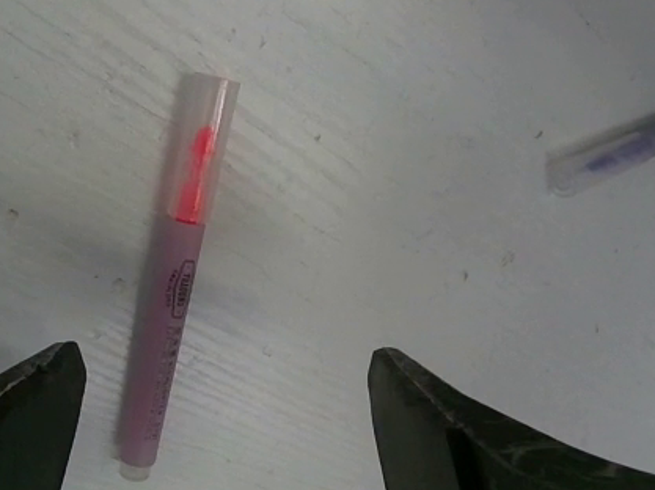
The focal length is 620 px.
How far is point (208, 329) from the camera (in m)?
0.191
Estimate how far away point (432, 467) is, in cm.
9.9
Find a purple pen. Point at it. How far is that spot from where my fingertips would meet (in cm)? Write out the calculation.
Where the fingertips would meet: at (223, 359), depth ≈ 14.9 cm
Purple pen: at (211, 96), depth ≈ 16.4 cm
Forward = object depth − fingertip depth = 16.4 − 14.9 = 1.5 cm
Right of the fingertips ≈ -0.4 cm
Down from the fingertips ≈ -6.8 cm
Straight-line distance = √(forward² + right² + down²) = √(1.5² + (-0.4)² + (-6.8)²) = 7.0 cm
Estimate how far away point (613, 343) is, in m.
0.265
